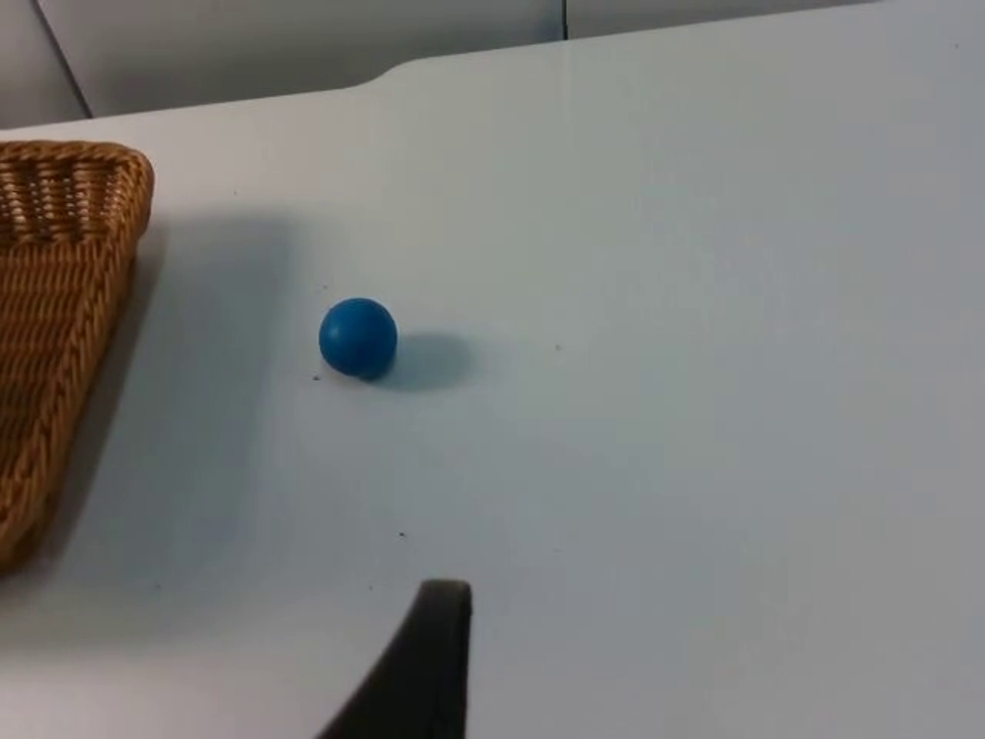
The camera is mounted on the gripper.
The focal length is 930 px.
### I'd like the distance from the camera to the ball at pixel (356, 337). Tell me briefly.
It's 464 millimeters away.

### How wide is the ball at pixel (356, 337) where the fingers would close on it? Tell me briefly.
Probably around 40 millimeters.

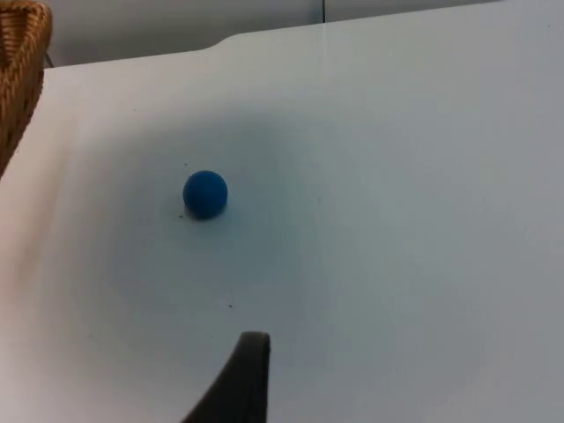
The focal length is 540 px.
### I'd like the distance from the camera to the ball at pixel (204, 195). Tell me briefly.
It's 471 millimeters away.

